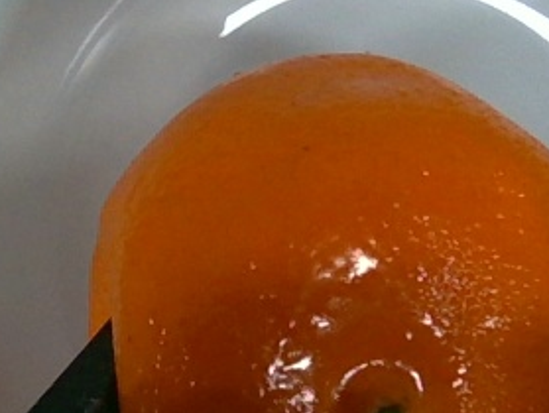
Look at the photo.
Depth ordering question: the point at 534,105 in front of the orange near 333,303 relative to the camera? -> no
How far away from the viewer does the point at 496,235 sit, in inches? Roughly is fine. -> Its depth is about 3 in.
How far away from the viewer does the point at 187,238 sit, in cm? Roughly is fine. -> 8 cm or so.
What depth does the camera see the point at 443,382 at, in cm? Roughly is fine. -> That's 8 cm.
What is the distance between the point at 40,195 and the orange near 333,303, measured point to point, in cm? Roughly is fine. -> It's about 9 cm.
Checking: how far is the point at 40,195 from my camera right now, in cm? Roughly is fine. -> The depth is 15 cm.
